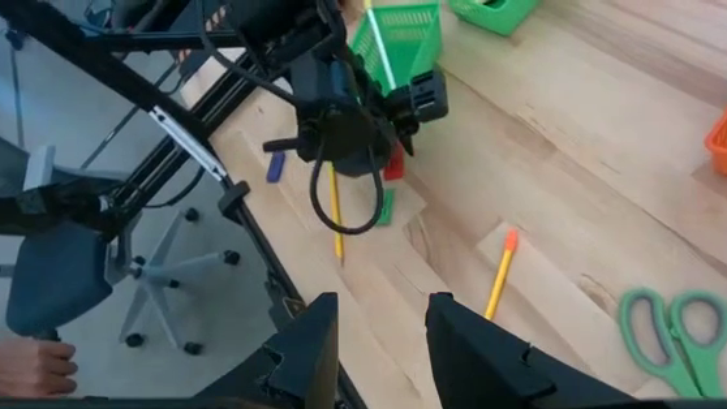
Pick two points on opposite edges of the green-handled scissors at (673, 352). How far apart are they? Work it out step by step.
Real size ~ 7.3 cm
Edges: (672, 386), (677, 297)
Size in the image = sqrt((677 - 672)**2 + (386 - 297)**2) = 89 px
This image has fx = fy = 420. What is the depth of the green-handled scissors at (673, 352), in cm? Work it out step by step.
Depth = focal length * real size / size in the image = 420 * 7.3 / 89 = 34.4 cm
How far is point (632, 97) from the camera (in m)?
0.427
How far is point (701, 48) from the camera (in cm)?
41.1
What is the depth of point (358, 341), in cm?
48.3
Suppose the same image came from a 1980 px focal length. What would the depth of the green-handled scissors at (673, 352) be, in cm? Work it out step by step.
Depth = focal length * real size / size in the image = 1980 * 7.3 / 89 = 162.4 cm
